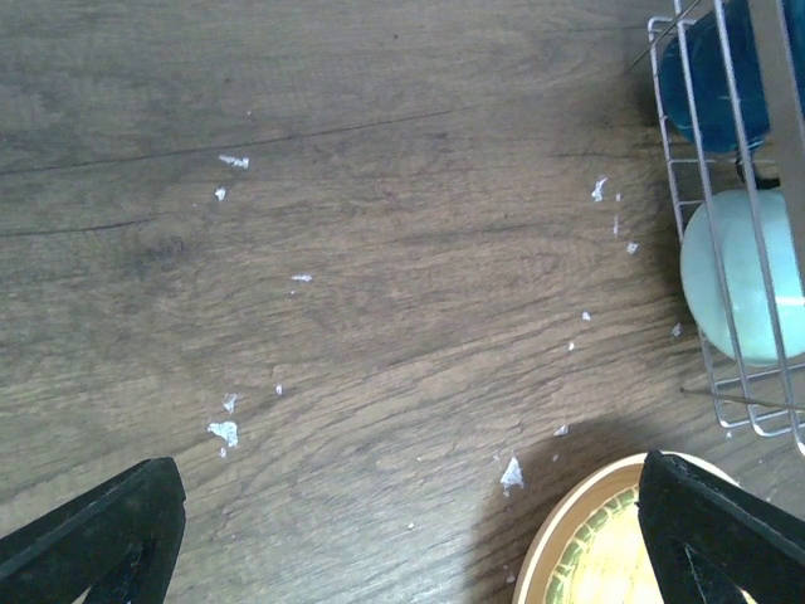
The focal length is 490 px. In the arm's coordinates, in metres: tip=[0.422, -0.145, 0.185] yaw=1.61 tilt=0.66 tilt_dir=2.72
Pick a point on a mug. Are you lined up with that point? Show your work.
Mug: pixel (717, 76)
Going straight down, the gripper lands at: (304, 420)
Error right in the picture ≈ 0.231 m
Error up in the picture ≈ 0.196 m
Picture right, in the arm's axes = (cos(yaw), sin(yaw)) = (cos(1.61), sin(1.61)) = (-0.039, 0.999)
Picture up, in the arm's axes = (-sin(yaw), cos(yaw)) = (-0.999, -0.039)
Move = error right × picture right + error up × picture up = 0.231 × (-0.039, 0.999) + 0.196 × (-0.999, -0.039) = (-0.205, 0.223) m
Goal = tip + move = (0.422, -0.145) + (-0.205, 0.223) = (0.217, 0.078) m
Length of the move = √((-0.205)² + 0.223²) = 0.303 m
Lined up (within 0.02 m)? 0.303 ≥ 0.02, so no
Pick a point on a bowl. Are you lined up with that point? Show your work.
Bowl: pixel (742, 290)
Going straight down, the gripper lands at: (304, 420)
Error right in the picture ≈ 0.243 m
Error up in the picture ≈ 0.069 m
Picture right, in the arm's axes = (cos(yaw), sin(yaw)) = (cos(1.61), sin(1.61)) = (-0.039, 0.999)
Picture up, in the arm's axes = (-sin(yaw), cos(yaw)) = (-0.999, -0.039)
Move = error right × picture right + error up × picture up = 0.243 × (-0.039, 0.999) + 0.069 × (-0.999, -0.039) = (-0.078, 0.240) m
Goal = tip + move = (0.422, -0.145) + (-0.078, 0.240) = (0.344, 0.095) m
Length of the move = √((-0.078)² + 0.240²) = 0.252 m
Lined up (within 0.02 m)? 0.252 ≥ 0.02, so no
